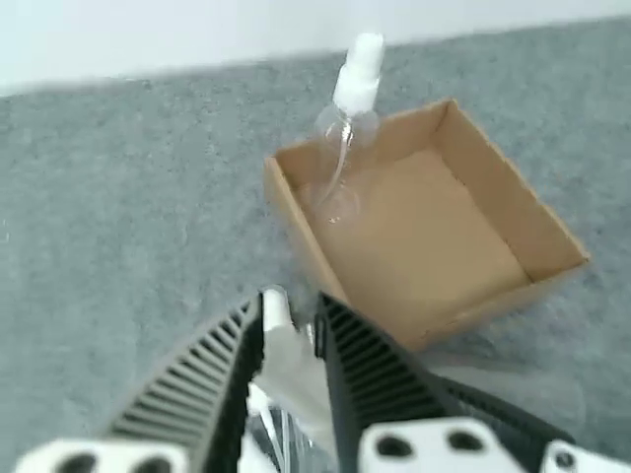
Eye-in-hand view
farther of the spot at (361, 378) and the spot at (332, 230) ... spot at (332, 230)
camera depth of the spot at (204, 176) (cm) ... 35.0
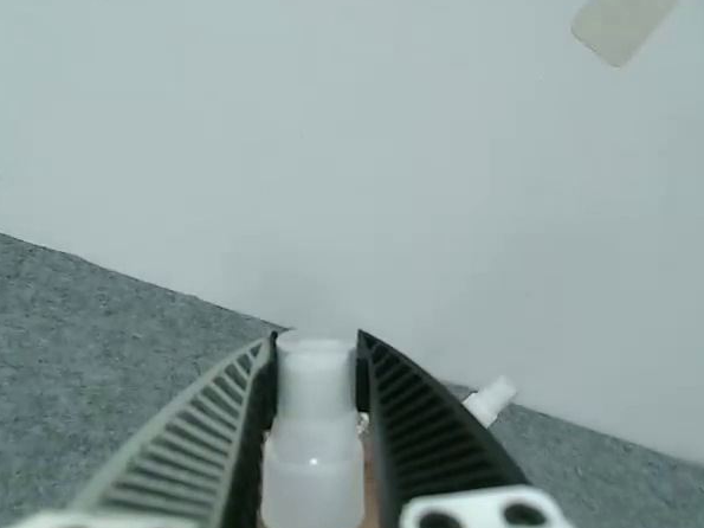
farther of the spot at (607, 65) and the spot at (612, 281) ... spot at (612, 281)
camera depth of the spot at (511, 497) (cm) ... 7.6
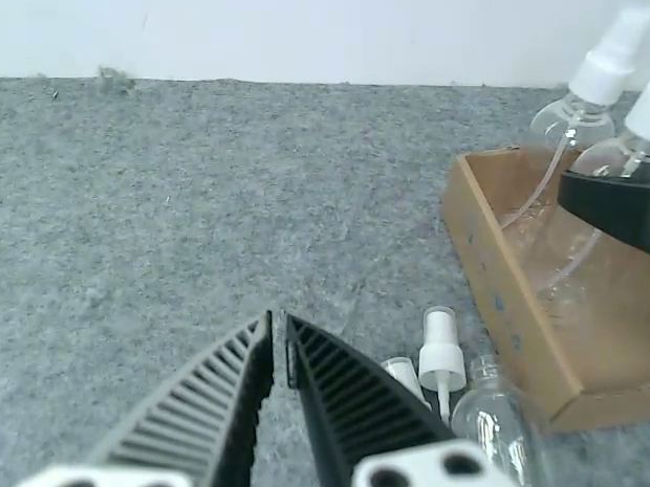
farther of the spot at (621, 41) and the spot at (174, 217) ... spot at (174, 217)
camera depth of the spot at (233, 221) (cm) ... 38.6
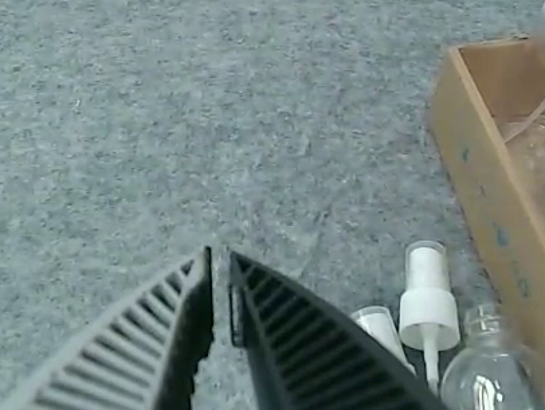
farther of the spot at (442, 42) and the spot at (89, 171) ... spot at (442, 42)
camera depth of the spot at (86, 70) (cm) ... 41.6
